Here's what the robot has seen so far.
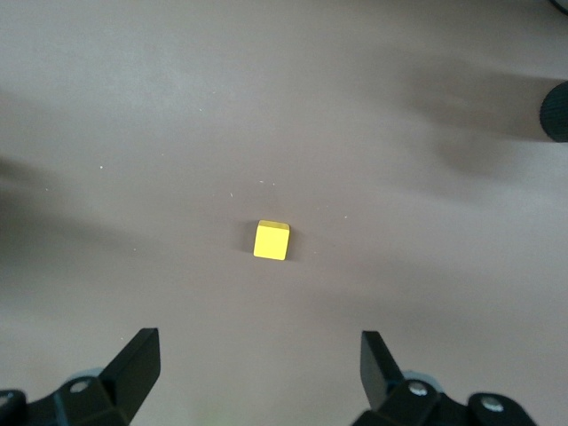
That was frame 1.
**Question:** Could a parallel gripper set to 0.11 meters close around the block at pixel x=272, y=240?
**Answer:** yes

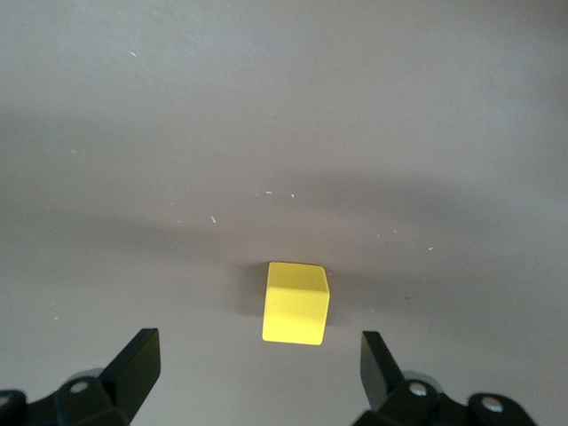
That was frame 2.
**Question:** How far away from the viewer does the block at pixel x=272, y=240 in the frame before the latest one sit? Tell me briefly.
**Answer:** Somewhere near 0.53 meters.

